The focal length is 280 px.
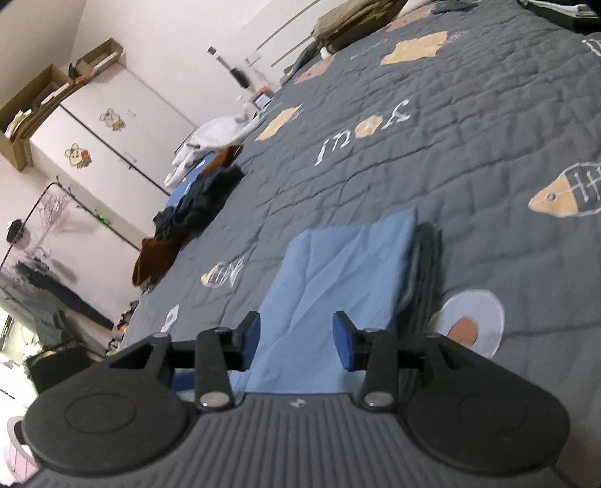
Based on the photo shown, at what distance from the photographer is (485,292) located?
0.175 metres

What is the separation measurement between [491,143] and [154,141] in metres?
2.483

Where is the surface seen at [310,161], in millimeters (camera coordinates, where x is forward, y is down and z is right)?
(519, -175, 23)

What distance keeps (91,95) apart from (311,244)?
102.83 inches

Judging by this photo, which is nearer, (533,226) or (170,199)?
(533,226)

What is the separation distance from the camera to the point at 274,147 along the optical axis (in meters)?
0.743

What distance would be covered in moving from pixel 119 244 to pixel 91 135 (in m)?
1.013

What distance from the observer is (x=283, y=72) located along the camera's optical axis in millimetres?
1628

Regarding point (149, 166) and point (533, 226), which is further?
point (149, 166)

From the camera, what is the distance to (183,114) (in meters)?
2.272

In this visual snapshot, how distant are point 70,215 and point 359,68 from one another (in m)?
2.456

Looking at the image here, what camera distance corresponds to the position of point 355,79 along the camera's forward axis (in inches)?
26.65

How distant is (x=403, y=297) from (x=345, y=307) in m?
0.053

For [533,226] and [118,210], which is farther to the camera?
[118,210]

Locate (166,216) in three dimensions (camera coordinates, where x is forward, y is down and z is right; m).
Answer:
(0.763, -0.109, -0.392)

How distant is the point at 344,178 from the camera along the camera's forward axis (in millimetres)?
405

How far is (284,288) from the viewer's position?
0.937ft

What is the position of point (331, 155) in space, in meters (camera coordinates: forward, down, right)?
(0.477, -0.174, 0.058)

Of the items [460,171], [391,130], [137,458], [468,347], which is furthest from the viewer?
[391,130]

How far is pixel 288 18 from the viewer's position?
125.2cm

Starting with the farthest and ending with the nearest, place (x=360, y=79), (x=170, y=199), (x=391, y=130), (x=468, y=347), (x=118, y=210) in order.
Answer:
1. (x=118, y=210)
2. (x=170, y=199)
3. (x=360, y=79)
4. (x=391, y=130)
5. (x=468, y=347)

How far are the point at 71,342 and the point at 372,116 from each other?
246.1 centimetres

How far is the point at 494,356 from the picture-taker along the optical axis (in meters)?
0.145
